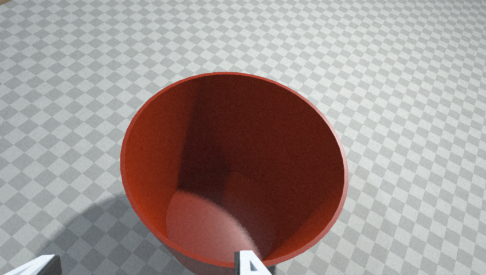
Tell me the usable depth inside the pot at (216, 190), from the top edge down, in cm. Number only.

18.7

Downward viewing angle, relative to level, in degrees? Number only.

53

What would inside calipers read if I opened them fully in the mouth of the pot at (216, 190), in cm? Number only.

23.8

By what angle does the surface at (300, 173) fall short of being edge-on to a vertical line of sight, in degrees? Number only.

10

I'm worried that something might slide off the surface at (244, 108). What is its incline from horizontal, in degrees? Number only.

80

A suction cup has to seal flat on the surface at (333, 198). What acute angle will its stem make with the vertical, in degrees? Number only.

80

